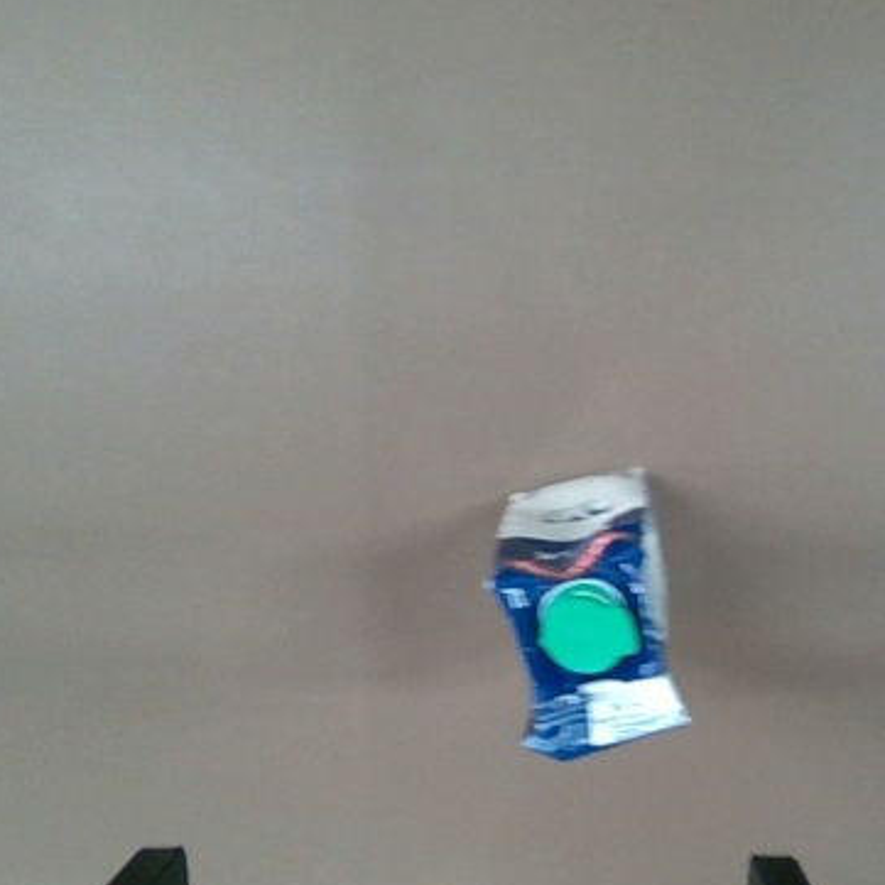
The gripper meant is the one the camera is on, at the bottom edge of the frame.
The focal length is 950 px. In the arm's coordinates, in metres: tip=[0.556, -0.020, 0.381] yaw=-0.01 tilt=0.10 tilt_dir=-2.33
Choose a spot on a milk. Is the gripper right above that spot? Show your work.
Milk: pixel (589, 616)
Going straight down, the gripper lands at: (542, 595)
Offset right in the image ≈ 0.017 m
Offset up in the image ≈ -0.006 m
Image right, in the arm's axes = (cos(yaw), sin(yaw)) = (cos(-0.01), sin(-0.01)) = (1.000, -0.010)
Image up, in the arm's axes = (-sin(yaw), cos(yaw)) = (0.010, 1.000)
Move = offset right × image right + offset up × image up = 0.017 × (1.000, -0.010) + (-0.006) × (0.010, 1.000) = (0.017, -0.006) m
Goal = tip + move = (0.556, -0.020) + (0.017, -0.006) = (0.573, -0.026) m
Length of the move = √(0.017² + (-0.006)²) = 0.018 m
Lined up (within 0.02 m)? 0.018 < 0.02, so yes
